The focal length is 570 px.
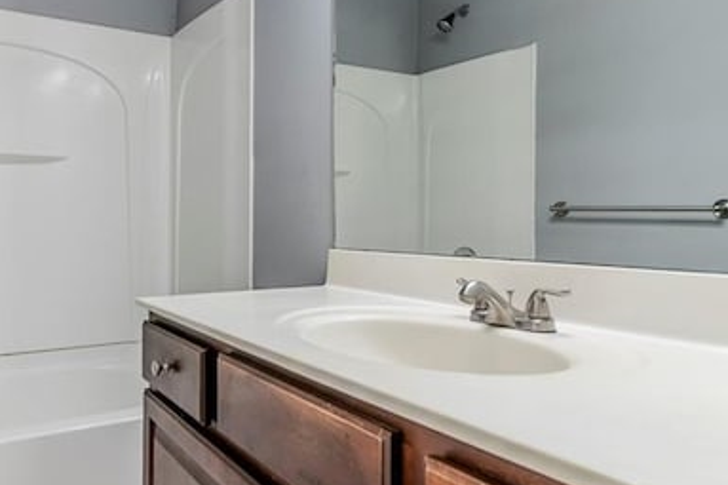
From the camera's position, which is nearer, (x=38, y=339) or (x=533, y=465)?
(x=533, y=465)

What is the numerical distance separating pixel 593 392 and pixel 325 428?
0.28 m

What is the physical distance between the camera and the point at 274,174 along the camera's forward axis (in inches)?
70.8

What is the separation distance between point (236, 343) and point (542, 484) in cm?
50

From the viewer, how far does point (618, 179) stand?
1.03m

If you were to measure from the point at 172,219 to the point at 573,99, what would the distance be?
6.25 feet

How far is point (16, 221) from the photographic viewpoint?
2155 millimetres

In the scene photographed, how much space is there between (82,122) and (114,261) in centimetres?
63

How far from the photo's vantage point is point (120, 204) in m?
2.42

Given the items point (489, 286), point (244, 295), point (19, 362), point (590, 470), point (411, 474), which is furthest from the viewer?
point (19, 362)

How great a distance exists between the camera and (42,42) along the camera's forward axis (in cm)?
219

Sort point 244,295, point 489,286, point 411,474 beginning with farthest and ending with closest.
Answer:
1. point 244,295
2. point 489,286
3. point 411,474

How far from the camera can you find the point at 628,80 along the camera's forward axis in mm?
1027

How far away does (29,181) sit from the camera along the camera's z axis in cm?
218

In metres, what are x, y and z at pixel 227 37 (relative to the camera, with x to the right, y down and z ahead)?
(-0.51, -0.76, 2.03)

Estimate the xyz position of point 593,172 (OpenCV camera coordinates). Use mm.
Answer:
(390, -124, 1072)

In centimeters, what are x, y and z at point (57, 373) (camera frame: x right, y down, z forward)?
(-126, 54, 219)

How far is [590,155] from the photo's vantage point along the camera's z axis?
3.54ft

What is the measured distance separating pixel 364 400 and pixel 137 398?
1.91 meters

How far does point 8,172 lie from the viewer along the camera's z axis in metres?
2.13

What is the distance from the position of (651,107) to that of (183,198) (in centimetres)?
188

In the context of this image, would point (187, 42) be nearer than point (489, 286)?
No

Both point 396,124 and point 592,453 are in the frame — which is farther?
point 396,124
